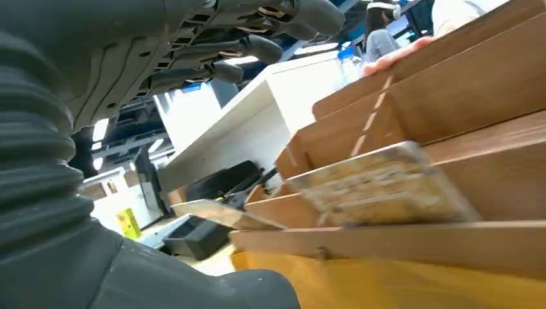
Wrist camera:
How far does point (374, 188) lie from the point of view of this shot (cm)?
Roughly 9.6 cm.
Does the camera see point (324, 255) from a shorter distance than point (240, 248)? (Y/N)
Y.
How far are point (368, 245) and point (324, 255) from each other (cm)?
Roughly 3.0 cm.
How far is it from point (240, 248) over to point (368, 173) (cm)?
Roughly 14.8 cm.
what depth is point (368, 173) at
Use cm.
Roughly 9.1 cm.
What depth would a depth sensor at the camera report for point (368, 245) (cm)?
Roughly 11.9 cm.
I need to know if point (494, 199) is closer than 4 cm to the camera. (Y/N)
N.
Find the distance between point (328, 255) and the camera. Use cm.
Roughly 14.1 cm.
